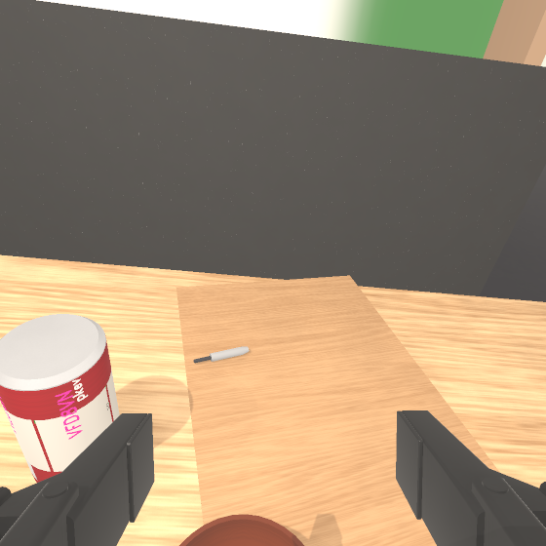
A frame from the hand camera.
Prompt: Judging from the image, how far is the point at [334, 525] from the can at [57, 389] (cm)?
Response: 21.8cm

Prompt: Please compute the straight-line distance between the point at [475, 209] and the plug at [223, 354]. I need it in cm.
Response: 73.1cm

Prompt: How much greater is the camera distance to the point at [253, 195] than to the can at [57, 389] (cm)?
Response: 62.5cm

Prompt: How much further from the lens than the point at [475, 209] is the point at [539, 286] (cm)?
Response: 134.7cm

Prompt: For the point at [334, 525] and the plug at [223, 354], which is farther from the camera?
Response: the plug at [223, 354]

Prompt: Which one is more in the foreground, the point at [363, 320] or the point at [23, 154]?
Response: the point at [363, 320]

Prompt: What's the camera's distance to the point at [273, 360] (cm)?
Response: 41.5cm

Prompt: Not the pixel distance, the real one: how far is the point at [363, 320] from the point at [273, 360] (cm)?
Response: 14.2cm

